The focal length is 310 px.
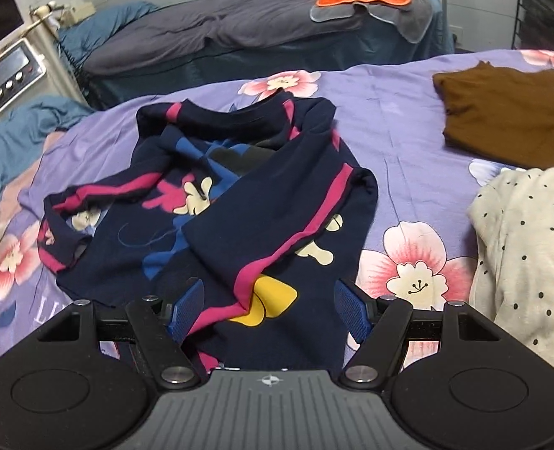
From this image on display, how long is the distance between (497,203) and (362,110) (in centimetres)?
27.7

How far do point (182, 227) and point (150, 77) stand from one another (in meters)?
1.014

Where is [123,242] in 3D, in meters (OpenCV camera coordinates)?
(-0.196, 0.025, 0.367)

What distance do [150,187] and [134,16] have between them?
1.648 meters

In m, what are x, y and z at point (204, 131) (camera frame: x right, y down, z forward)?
(-0.107, -0.137, 0.440)

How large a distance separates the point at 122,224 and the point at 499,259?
42.4 centimetres

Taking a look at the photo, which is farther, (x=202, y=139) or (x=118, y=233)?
(x=202, y=139)

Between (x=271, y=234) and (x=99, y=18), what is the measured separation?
182.0 centimetres

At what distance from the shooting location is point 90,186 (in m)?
0.412

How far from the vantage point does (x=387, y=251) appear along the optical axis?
303 millimetres

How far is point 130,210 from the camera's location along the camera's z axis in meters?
0.402

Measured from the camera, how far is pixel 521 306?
162mm

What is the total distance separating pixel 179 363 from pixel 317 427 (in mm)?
32

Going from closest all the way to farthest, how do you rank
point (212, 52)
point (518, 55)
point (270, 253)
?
1. point (270, 253)
2. point (518, 55)
3. point (212, 52)

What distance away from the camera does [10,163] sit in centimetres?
54.4

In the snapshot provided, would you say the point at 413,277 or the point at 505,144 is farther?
the point at 505,144

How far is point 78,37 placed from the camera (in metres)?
1.142

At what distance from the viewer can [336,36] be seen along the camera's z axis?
720 millimetres

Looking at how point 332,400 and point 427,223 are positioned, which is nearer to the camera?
point 332,400

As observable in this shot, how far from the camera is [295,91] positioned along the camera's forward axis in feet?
1.688

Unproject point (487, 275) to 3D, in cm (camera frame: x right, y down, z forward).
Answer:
(16.8, 4.3, 20.7)

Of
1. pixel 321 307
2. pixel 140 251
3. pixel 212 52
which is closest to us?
pixel 321 307

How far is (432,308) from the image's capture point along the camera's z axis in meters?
0.255
